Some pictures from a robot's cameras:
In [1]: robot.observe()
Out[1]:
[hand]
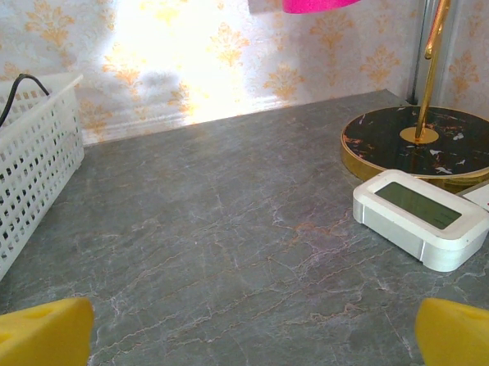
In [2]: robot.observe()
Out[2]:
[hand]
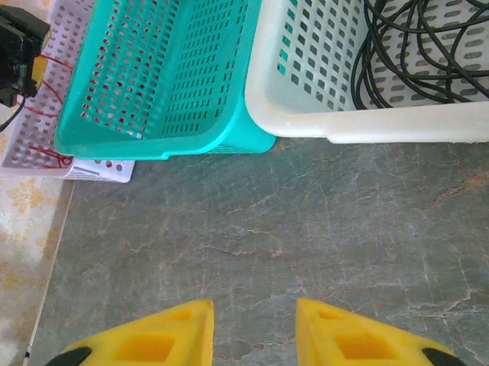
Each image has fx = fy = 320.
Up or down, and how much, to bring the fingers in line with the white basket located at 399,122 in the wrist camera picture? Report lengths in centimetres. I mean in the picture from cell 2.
up: 3.8 cm
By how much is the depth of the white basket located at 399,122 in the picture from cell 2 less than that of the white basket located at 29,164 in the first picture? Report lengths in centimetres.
14.5 cm
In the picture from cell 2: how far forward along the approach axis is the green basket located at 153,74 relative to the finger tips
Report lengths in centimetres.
approx. 38.3 cm
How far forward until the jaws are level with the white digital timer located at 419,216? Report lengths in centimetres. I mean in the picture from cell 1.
approx. 12.8 cm
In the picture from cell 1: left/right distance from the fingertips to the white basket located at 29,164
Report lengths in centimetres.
left: 20.5 cm
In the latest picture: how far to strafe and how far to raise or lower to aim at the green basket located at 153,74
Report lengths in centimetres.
left: 13.4 cm / up: 3.0 cm
